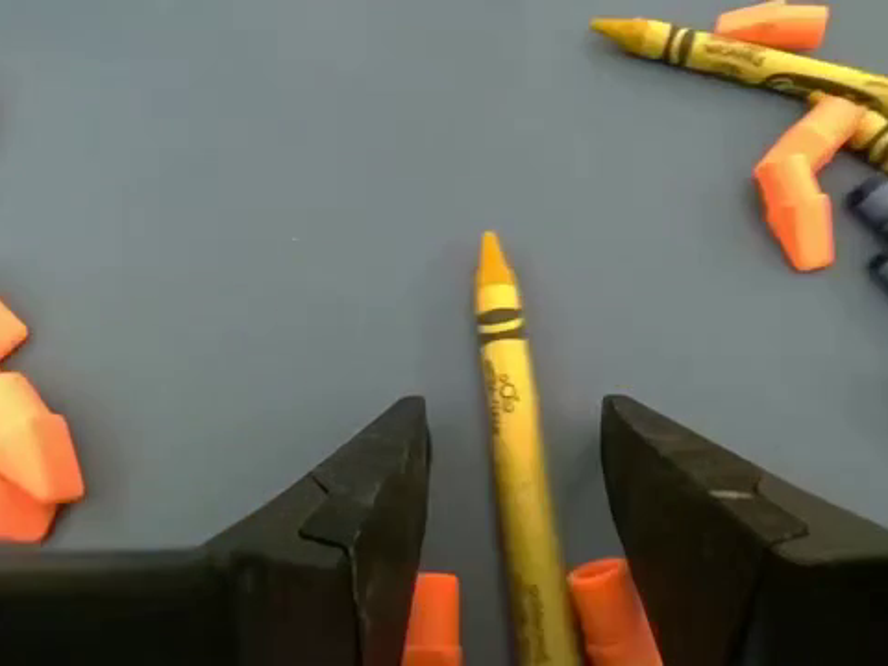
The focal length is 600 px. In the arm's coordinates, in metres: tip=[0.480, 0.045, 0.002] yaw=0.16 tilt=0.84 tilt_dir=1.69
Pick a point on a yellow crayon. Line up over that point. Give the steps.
Yellow crayon: pixel (505, 398)
Going straight down, the gripper lands at: (512, 433)
Error right in the image ≈ -0.002 m
Error up in the image ≈ 0.005 m
Image right, in the arm's axes = (cos(yaw), sin(yaw)) = (cos(0.16), sin(0.16)) = (0.987, 0.159)
Image up, in the arm's axes = (-sin(yaw), cos(yaw)) = (-0.159, 0.987)
Move = error right × image right + error up × image up = -0.002 × (0.987, 0.159) + 0.005 × (-0.159, 0.987) = (-0.003, 0.005) m
Target = tip + move = (0.480, 0.045) + (-0.003, 0.005) = (0.477, 0.050) m
Distance to move = √((-0.003)² + 0.005²) = 0.006 m
Lined up to begin with (within 0.02 m)? 0.006 < 0.02, so yes
